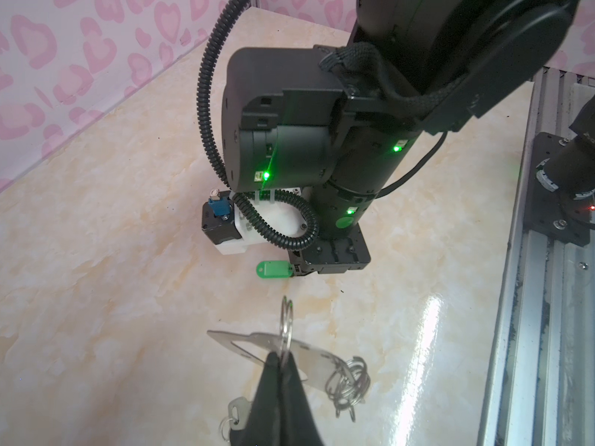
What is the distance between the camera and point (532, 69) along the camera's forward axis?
0.376ft

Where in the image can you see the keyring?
[239,342]

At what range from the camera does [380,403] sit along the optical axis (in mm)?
266

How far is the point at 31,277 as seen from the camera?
1.004ft

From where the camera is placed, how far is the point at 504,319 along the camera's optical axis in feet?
1.03

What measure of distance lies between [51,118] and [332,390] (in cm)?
61.1

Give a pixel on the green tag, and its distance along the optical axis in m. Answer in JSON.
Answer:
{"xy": [275, 268], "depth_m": 0.325}

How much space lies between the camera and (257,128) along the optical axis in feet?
0.40

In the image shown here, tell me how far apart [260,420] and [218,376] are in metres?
0.24

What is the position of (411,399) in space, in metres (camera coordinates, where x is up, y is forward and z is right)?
(-0.171, 0.269, 0.116)

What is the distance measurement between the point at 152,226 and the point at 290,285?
217 mm

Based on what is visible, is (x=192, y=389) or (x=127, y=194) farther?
(x=127, y=194)

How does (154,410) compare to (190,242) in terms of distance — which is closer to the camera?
(154,410)

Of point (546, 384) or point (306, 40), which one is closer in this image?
point (546, 384)

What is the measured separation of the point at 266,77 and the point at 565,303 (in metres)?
0.42

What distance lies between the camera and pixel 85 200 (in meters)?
0.37

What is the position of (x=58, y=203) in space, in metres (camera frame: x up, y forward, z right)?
(0.030, 0.364, -0.378)

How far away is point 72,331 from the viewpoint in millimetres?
279

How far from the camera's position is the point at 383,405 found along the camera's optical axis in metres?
0.27
